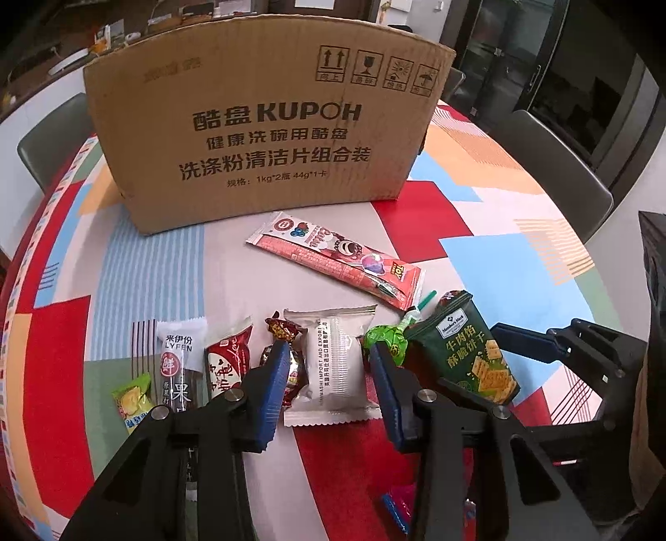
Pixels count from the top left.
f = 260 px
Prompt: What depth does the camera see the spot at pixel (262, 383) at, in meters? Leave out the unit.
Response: 0.087

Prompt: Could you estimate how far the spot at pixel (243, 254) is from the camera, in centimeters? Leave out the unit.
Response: 17.5

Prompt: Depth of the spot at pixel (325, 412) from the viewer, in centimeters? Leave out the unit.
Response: 11.4

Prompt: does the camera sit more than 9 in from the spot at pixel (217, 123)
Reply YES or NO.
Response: NO

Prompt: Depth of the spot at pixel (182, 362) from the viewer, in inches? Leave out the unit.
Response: 4.6

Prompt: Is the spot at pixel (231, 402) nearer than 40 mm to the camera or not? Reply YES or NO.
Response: NO

